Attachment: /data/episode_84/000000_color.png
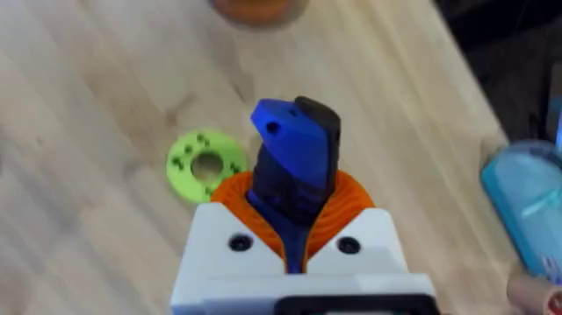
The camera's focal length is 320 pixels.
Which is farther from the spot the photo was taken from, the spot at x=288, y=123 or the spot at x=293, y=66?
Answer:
The spot at x=293, y=66
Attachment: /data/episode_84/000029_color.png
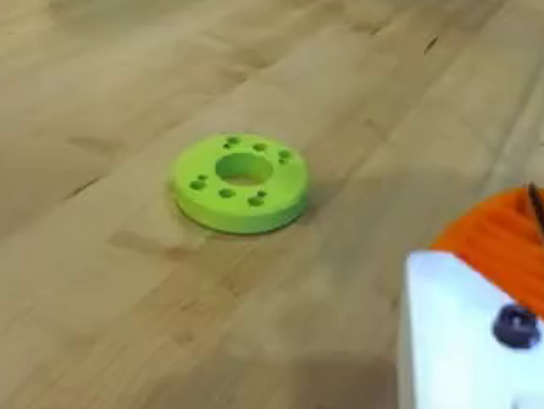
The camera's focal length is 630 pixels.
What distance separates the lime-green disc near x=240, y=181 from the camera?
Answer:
Around 44.2 centimeters
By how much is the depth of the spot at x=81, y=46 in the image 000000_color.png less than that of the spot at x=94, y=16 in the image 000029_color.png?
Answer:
28.0 centimeters
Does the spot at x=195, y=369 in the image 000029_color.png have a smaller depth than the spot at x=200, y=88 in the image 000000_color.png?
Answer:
Yes
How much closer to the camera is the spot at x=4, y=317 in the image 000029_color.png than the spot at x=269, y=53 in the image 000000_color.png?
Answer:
5.7 centimeters
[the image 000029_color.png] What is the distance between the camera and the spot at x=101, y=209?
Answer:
Around 41.6 centimeters
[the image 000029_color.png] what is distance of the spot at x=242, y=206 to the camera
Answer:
Around 39.7 centimeters
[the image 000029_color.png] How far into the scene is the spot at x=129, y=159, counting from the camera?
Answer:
Around 46.0 centimeters
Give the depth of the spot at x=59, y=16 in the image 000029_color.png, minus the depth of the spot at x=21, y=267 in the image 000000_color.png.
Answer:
28.3 centimeters
